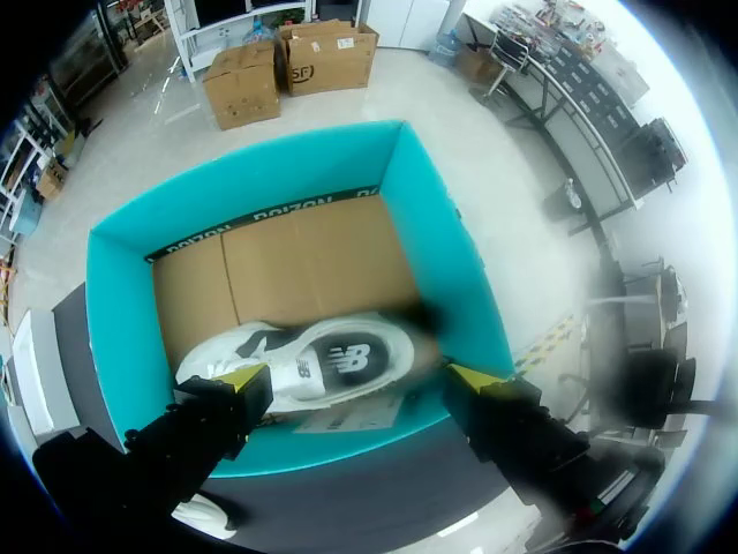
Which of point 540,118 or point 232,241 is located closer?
point 232,241

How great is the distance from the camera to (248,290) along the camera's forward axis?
0.314 meters

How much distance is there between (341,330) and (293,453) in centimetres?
13.1

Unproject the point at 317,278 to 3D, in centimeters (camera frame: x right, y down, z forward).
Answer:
(-6.0, -0.2, 33.1)

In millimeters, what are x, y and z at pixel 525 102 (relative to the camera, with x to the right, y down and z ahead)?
(1822, -1978, 1690)

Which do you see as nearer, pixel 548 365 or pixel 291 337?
pixel 291 337

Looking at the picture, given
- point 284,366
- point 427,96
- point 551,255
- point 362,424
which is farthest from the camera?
point 427,96

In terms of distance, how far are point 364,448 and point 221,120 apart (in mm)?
1747

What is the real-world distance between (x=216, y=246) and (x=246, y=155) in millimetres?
171

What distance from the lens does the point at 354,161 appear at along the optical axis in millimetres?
273

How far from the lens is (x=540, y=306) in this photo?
1281 mm

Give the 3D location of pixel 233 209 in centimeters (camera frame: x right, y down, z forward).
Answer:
(-16.9, -9.3, 28.0)

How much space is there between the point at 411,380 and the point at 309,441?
0.162 metres

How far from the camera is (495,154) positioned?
1.486 metres

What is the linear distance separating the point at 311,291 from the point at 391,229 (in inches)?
5.82

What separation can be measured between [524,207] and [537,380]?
3.947ft

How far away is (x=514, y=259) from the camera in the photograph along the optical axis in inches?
51.56

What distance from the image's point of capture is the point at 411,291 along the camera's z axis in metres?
0.343

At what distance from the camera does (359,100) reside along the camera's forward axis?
1.412m

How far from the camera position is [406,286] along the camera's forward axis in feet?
1.126

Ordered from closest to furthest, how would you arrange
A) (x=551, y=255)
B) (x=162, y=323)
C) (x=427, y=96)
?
(x=162, y=323), (x=551, y=255), (x=427, y=96)

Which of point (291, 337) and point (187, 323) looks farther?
point (187, 323)

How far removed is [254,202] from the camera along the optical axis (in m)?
0.284
